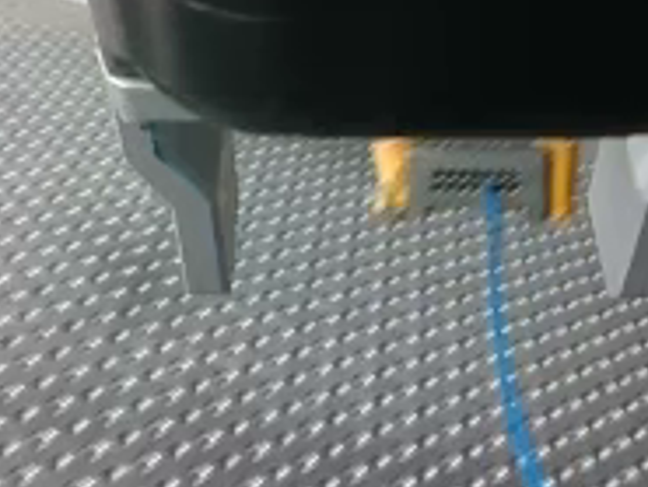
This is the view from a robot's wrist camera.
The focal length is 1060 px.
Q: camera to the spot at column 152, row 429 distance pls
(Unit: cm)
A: 42.8cm.
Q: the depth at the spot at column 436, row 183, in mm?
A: 402mm.
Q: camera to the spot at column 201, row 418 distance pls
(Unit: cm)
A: 43.5cm.
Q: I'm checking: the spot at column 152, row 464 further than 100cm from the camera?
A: Nope.
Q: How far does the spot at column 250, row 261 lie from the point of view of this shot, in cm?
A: 54.6cm.
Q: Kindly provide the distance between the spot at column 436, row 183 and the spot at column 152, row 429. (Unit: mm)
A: 150mm.
